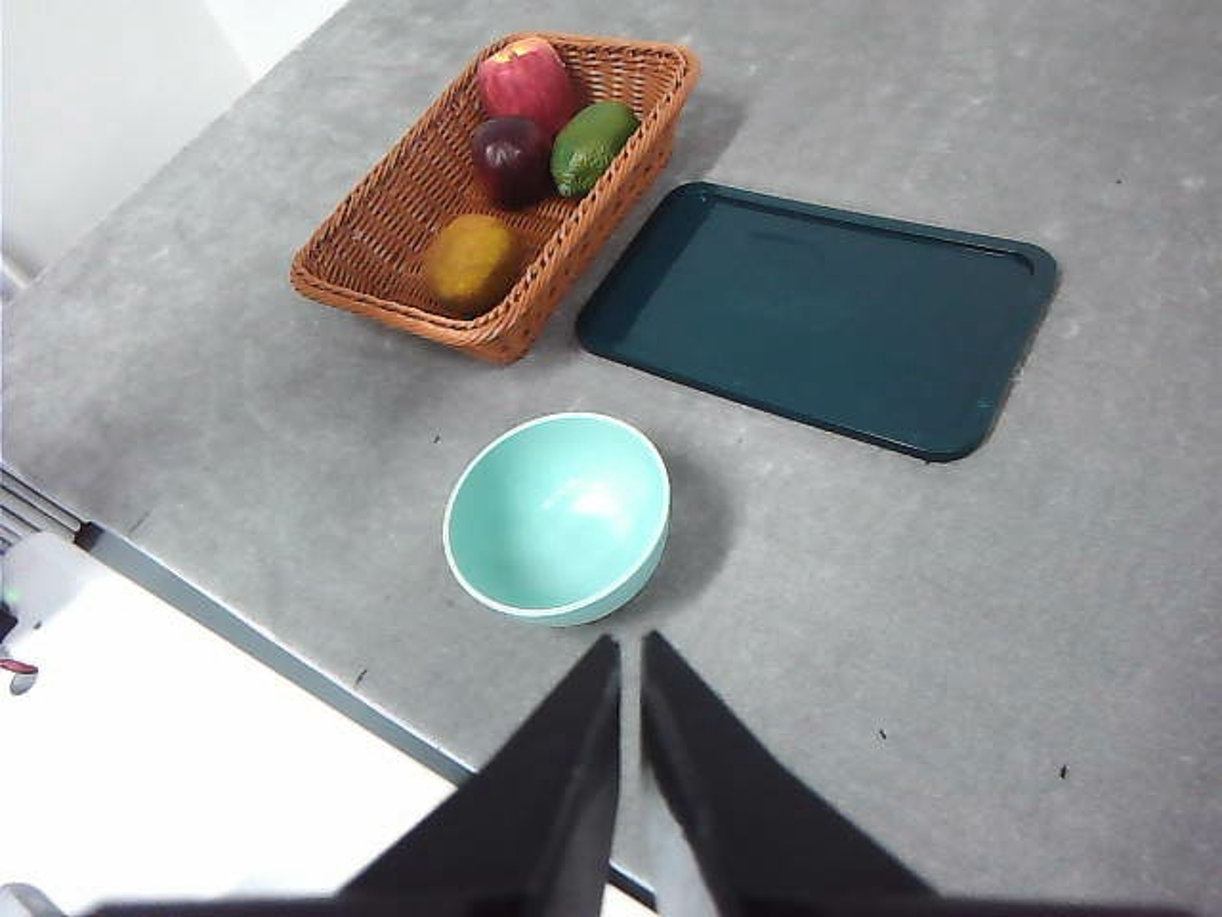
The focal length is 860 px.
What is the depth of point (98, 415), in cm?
64.7
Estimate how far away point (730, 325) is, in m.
0.547
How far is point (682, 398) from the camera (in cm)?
52.8
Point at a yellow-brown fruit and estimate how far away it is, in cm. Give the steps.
Location: (472, 260)
Edge pixels: (441, 304), (504, 220)
Apparent size = sqrt((504 - 441)^2 + (304 - 220)^2) = 105 px
Physical size ≈ 7.1 cm
Depth = focal length * physical size / apparent size = 860 * 7.1 / 105 = 58.2 cm
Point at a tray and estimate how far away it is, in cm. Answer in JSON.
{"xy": [823, 314], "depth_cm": 53.4}
